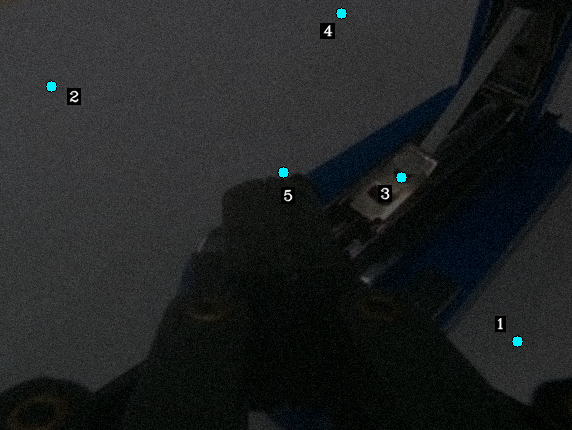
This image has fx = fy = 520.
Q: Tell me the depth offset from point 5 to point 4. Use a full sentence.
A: How much farther point 4 is than point 5 from the camera: 0.070 m.
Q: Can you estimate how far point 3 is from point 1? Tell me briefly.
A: Straight-line distance, point 1 to point 3: 0.052 m.
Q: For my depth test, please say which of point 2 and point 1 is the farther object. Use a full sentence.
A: Of the two, point 2 and point 1, the farther is point 2.
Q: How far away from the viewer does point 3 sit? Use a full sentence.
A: Point 3 is at a depth of 0.133 m.
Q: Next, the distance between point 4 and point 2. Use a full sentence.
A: In the real scene, point 4 and point 2 are separated by 0.133 m, point to point.
